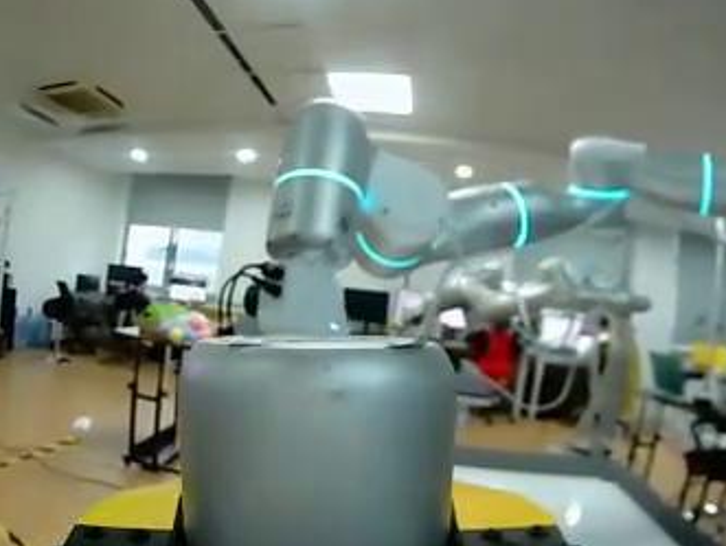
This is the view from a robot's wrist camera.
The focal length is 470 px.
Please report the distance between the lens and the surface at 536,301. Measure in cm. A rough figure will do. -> 169 centimetres.
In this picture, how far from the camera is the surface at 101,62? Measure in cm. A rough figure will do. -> Around 283 centimetres.
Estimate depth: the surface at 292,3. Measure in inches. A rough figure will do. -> The depth is 90 inches.
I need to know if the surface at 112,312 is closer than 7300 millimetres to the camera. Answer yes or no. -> yes
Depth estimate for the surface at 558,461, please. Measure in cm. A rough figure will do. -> The camera is 80 centimetres from the surface at 558,461.
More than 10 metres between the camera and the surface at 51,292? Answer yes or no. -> no
